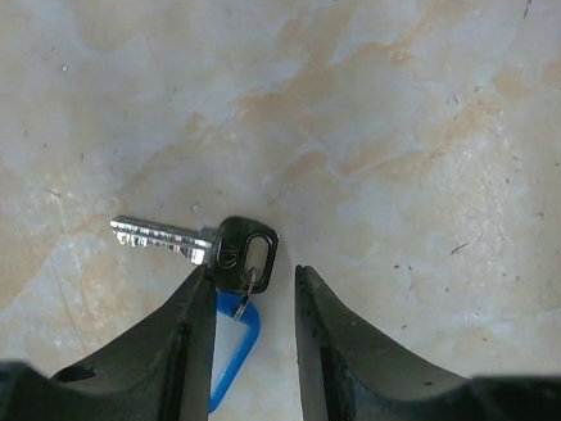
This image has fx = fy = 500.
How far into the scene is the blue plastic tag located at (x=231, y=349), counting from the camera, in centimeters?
16.5

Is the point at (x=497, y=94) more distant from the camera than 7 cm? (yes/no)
yes

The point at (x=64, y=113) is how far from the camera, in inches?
5.9

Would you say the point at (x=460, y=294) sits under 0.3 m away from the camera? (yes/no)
yes

